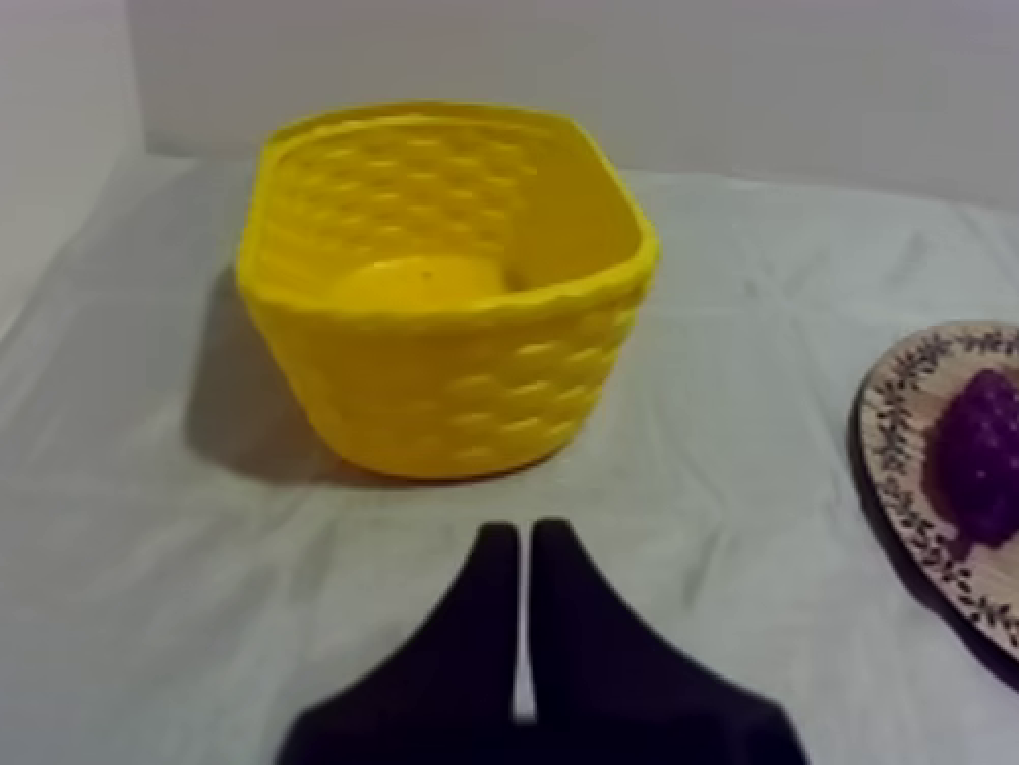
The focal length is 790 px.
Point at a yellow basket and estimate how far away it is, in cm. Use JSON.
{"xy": [450, 245], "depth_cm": 53.8}
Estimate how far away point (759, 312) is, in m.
0.519
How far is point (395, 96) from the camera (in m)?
0.647
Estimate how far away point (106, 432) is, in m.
0.403
